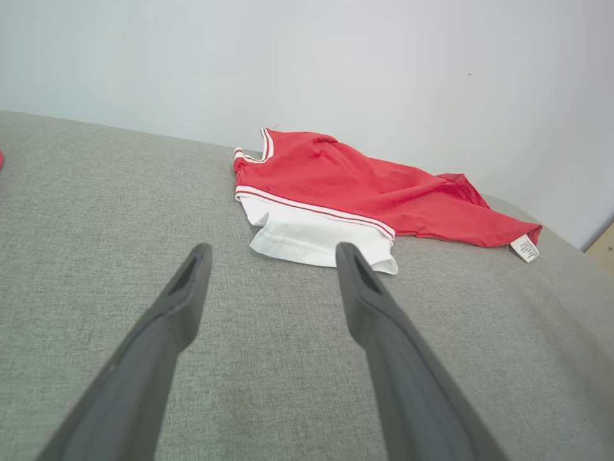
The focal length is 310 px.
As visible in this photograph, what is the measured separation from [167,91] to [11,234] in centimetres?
41.4

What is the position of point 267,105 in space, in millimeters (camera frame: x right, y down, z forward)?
(-74, -235, 579)

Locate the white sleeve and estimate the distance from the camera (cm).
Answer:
(309, 237), 25.5 cm

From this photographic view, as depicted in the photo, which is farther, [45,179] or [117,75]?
[117,75]

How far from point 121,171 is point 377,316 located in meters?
0.28

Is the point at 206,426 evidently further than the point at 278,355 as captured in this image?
No

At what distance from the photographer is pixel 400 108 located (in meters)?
0.67

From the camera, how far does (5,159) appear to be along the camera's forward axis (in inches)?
9.18

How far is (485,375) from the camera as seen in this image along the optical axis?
0.23m

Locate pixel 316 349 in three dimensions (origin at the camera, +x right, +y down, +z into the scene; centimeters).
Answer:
(0.5, 7.2, 19.6)

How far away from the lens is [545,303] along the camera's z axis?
1.124ft

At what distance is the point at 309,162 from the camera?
0.39 metres

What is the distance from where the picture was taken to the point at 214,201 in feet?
0.91

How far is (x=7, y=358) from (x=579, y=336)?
0.44 meters

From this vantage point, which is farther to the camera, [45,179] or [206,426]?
[45,179]

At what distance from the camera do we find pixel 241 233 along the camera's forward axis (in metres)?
0.25

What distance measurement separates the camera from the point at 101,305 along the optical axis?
16.4 centimetres

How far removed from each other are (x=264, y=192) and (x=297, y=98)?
35.9 cm
